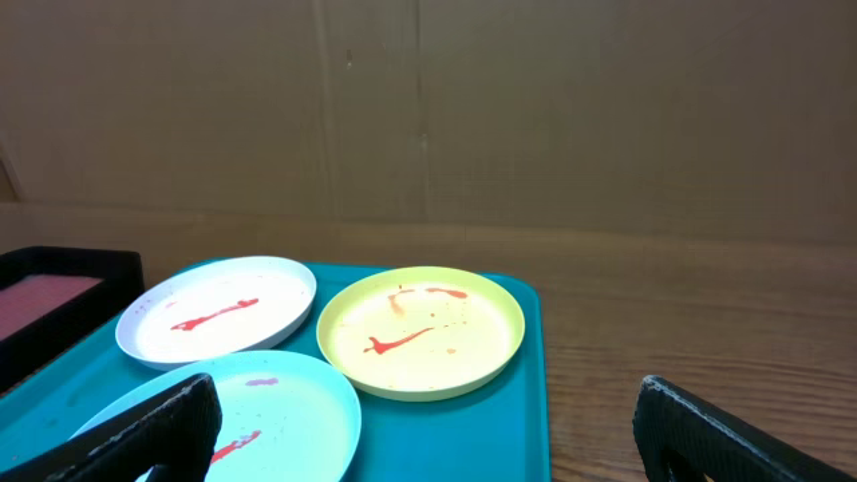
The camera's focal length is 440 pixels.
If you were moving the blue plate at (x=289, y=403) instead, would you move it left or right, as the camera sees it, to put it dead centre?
right

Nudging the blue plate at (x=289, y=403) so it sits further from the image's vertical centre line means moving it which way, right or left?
left

